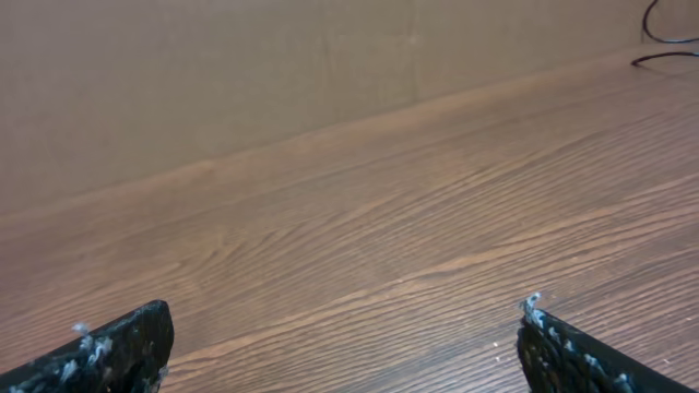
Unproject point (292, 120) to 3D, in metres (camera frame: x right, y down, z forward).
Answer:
(-0.099, -0.130, 0.602)

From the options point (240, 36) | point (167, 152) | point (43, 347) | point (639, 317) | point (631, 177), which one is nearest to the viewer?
point (639, 317)

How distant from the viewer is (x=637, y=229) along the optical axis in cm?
30.9

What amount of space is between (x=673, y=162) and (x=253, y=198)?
484 mm

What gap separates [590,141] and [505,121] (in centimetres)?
11.7

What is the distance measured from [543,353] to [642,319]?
0.745ft

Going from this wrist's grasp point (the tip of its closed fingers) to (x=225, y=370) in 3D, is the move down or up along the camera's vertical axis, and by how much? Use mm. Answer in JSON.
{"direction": "down", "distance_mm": 95}

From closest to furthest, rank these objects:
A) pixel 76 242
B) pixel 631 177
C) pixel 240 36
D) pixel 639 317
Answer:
pixel 639 317 < pixel 631 177 < pixel 76 242 < pixel 240 36

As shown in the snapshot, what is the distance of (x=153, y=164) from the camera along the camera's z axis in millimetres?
570

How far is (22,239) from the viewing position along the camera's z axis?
0.47 metres

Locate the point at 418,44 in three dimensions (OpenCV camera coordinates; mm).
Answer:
(116, -260, 601)

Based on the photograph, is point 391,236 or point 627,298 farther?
point 391,236

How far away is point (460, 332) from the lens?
0.26 meters

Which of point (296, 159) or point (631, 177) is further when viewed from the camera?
point (296, 159)

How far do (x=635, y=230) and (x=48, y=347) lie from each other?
20.61 inches

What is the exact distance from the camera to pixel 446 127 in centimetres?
54.3

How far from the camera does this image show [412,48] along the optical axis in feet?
1.98

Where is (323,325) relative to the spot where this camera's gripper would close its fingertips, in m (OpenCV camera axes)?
(-0.020, 0.068, 0.185)

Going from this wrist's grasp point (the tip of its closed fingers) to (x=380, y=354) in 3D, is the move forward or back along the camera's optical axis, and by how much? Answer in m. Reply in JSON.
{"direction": "forward", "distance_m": 0.157}

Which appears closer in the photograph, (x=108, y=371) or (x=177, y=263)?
(x=108, y=371)

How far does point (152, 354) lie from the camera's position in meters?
0.09

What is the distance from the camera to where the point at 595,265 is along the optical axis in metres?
0.29

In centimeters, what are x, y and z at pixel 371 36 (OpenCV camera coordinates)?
(3.4, -26.1, 57.3)

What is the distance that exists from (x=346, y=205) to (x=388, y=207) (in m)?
0.05

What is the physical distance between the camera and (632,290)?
10.30 inches

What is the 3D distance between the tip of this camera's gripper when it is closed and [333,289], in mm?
219

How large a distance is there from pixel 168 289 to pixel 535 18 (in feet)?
2.37
